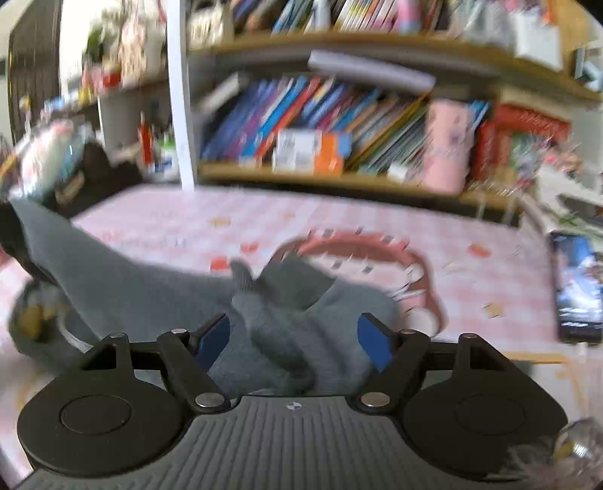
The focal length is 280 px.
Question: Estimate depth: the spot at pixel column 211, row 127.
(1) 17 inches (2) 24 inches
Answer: 2

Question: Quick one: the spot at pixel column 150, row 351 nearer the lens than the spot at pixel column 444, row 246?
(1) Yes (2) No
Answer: 1

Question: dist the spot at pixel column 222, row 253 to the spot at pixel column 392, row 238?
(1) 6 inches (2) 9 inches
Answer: 2

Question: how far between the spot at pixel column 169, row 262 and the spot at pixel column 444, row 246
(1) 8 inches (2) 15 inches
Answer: 2

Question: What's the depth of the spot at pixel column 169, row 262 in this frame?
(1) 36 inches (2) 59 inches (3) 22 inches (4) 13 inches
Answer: 4

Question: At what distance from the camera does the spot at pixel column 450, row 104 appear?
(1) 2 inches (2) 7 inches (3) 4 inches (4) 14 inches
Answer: 4

